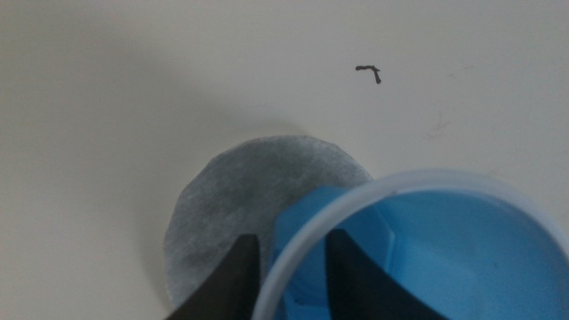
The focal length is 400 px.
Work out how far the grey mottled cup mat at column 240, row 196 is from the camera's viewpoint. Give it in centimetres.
14.8 centimetres.

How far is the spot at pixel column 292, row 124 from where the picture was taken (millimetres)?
163 millimetres.

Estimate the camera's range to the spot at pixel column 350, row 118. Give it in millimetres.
168 millimetres.

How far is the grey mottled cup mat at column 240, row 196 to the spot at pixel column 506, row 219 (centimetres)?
10.9 centimetres.

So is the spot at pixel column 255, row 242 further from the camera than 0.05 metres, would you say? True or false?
True.

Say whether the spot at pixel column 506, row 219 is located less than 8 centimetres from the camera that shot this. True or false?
False.

